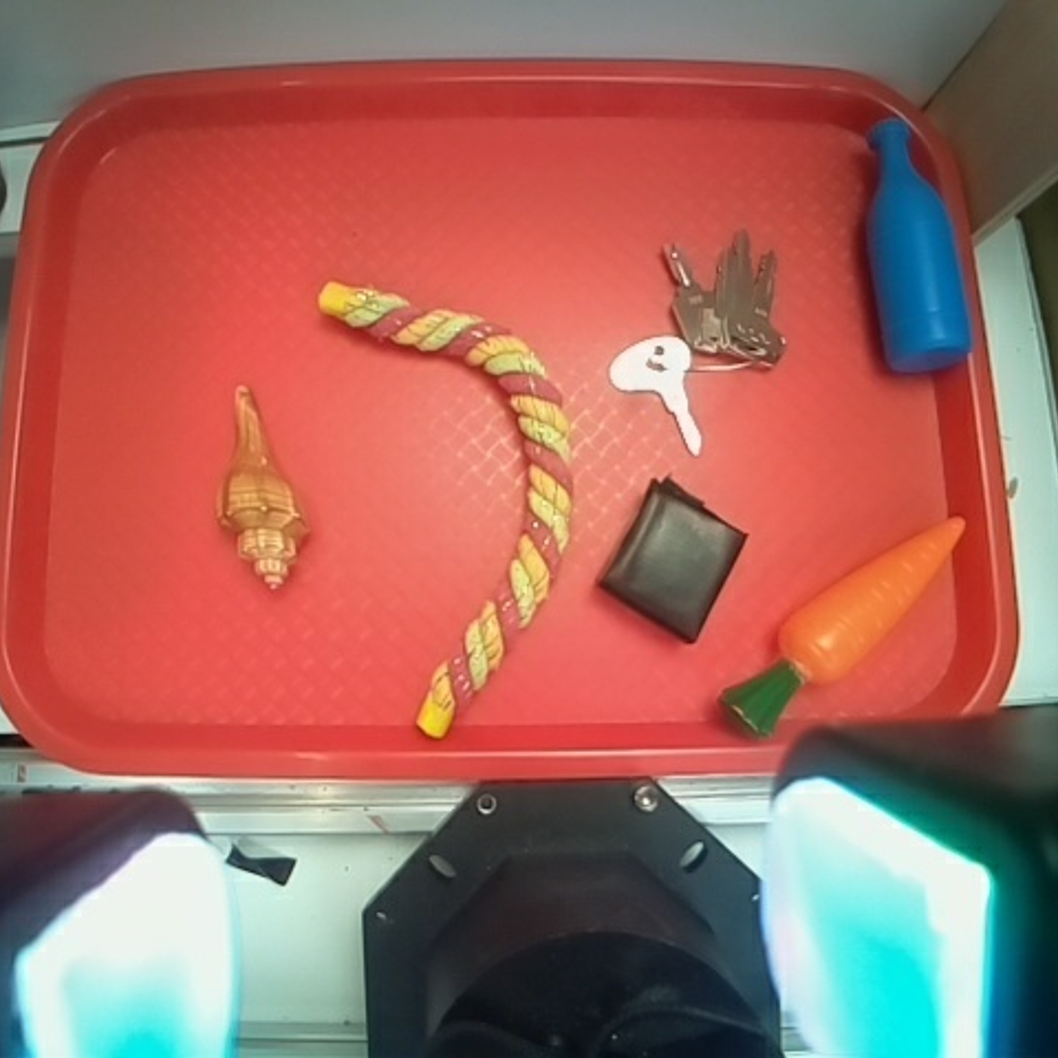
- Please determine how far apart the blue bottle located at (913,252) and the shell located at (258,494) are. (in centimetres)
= 28.4
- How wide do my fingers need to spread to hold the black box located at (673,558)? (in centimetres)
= 4.1
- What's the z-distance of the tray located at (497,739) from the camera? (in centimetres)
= 27.3
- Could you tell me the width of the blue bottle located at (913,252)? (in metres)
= 0.035
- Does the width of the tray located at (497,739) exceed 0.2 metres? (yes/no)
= yes
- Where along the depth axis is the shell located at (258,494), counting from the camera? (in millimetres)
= 270
